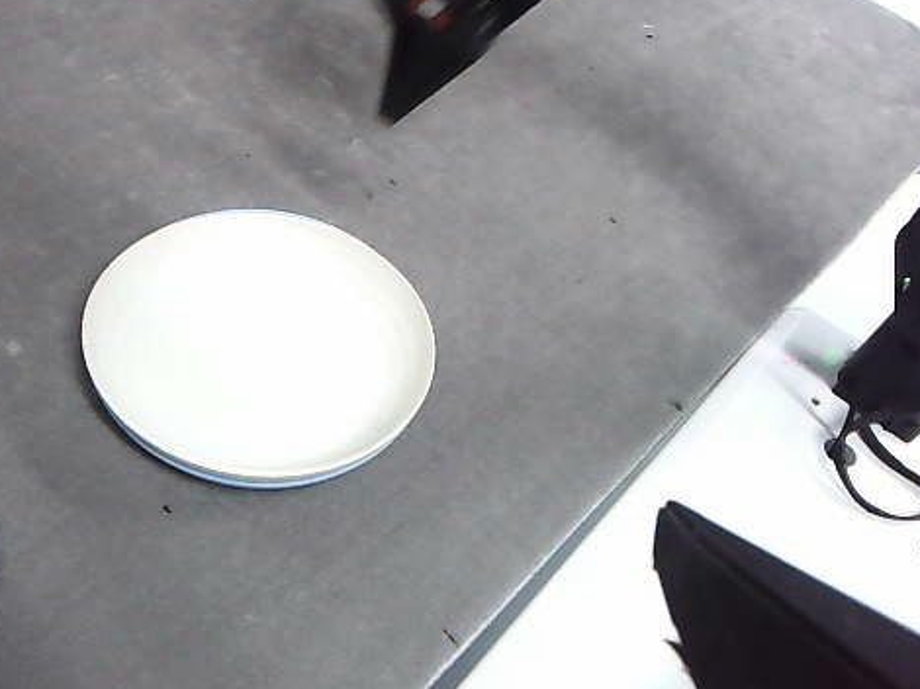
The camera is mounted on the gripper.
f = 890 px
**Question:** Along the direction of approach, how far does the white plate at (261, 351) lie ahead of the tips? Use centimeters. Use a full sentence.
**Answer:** Only counting the approach direction, the white plate at (261, 351) is forward of the fingertip plane by 38.7 centimeters.

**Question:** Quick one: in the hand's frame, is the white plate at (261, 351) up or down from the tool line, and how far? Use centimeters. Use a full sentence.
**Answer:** For the arm to point straight at the white plate at (261, 351), its up/down shift in the end effector's frame is 13.4 centimeters down.

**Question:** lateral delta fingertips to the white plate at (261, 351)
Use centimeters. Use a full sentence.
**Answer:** The side offset from the fingertips to the white plate at (261, 351) works out to 4.2 centimeters left.

